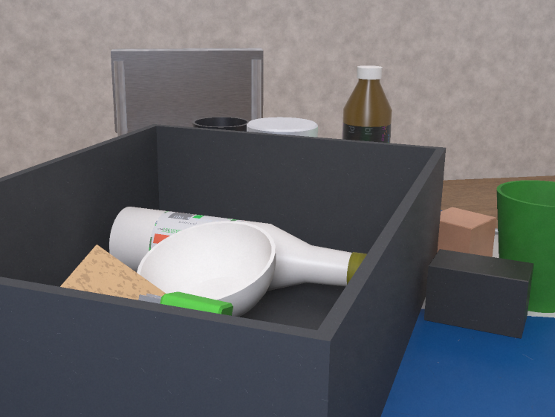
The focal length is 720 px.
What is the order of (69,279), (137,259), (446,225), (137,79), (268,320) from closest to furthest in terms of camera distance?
(69,279)
(268,320)
(137,259)
(446,225)
(137,79)

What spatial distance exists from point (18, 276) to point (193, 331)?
0.291m

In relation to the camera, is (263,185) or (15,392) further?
(263,185)

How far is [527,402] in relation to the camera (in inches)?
18.70

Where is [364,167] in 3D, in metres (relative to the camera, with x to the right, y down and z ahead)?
(0.082, -0.039, 0.681)

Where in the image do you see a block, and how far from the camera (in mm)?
(478,292), 563 mm

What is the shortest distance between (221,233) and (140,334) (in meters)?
0.276

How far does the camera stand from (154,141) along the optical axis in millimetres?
743

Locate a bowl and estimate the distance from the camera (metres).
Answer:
(215, 263), 0.605 metres

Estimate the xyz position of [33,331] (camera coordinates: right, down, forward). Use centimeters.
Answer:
(-11.9, 6.0, 35.0)

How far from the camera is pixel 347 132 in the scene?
34.58 inches

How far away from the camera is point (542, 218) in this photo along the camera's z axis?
573mm

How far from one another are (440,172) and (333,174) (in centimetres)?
10.7

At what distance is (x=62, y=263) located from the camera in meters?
0.613

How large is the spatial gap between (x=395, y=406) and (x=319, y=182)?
281 mm

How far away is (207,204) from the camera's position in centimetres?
74.8

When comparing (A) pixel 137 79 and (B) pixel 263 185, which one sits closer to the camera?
(B) pixel 263 185

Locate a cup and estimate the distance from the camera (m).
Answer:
(538, 238), 0.581 m

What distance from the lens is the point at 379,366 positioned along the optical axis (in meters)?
0.428

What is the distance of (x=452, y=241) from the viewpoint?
679 millimetres
